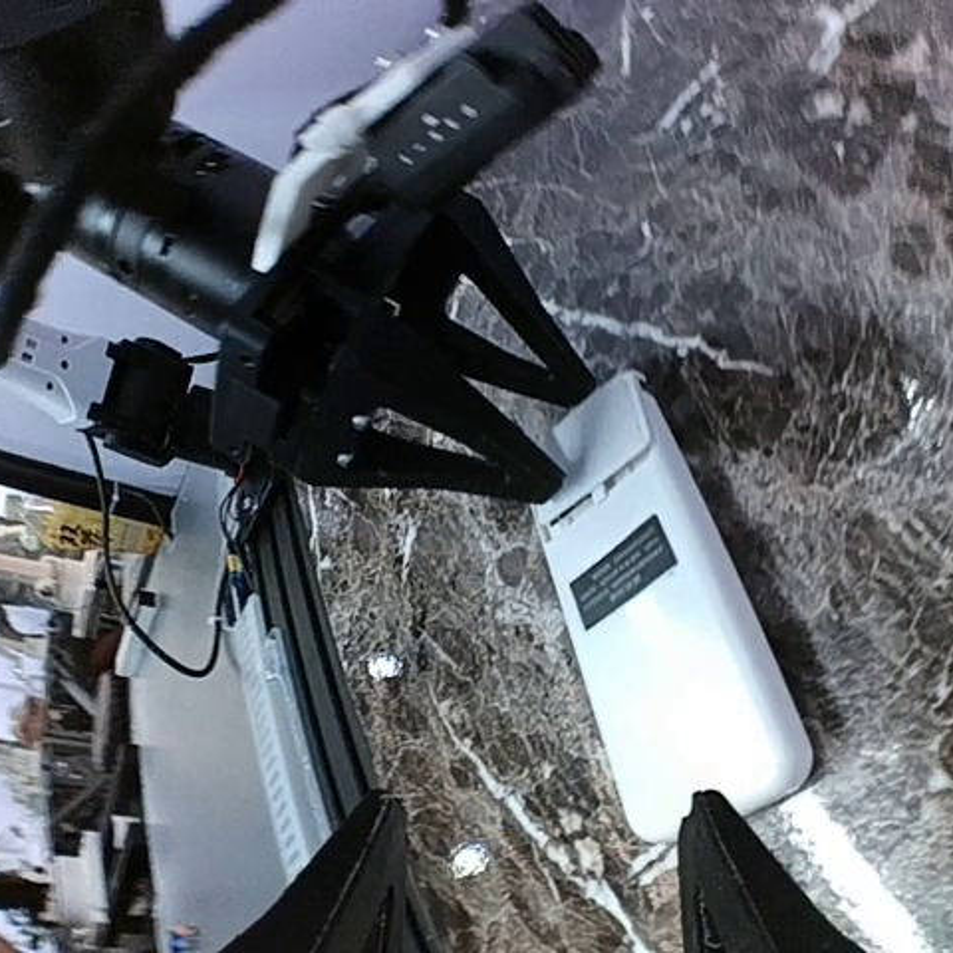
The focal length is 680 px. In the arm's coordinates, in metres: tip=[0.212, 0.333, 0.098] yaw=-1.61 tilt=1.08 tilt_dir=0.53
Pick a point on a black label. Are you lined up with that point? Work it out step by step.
Black label: pixel (644, 556)
Where the gripper would land if lowered vertically: (772, 785)
Error right in the picture ≈ -0.033 m
Error up in the picture ≈ 0.063 m
Picture right, in the arm's axes = (cos(yaw), sin(yaw)) = (cos(-1.61), sin(-1.61)) = (-0.039, -0.999)
Picture up, in the arm's axes = (-sin(yaw), cos(yaw)) = (0.999, -0.039)
Move = error right × picture right + error up × picture up = -0.033 × (-0.039, -0.999) + 0.063 × (0.999, -0.039) = (0.064, 0.031) m
Goal = tip + move = (0.212, 0.333) + (0.064, 0.031) = (0.276, 0.364) m
Distance to move = √(0.064² + 0.031²) = 0.071 m
Lined up (within 0.02 m)? 0.071 ≥ 0.02, so no
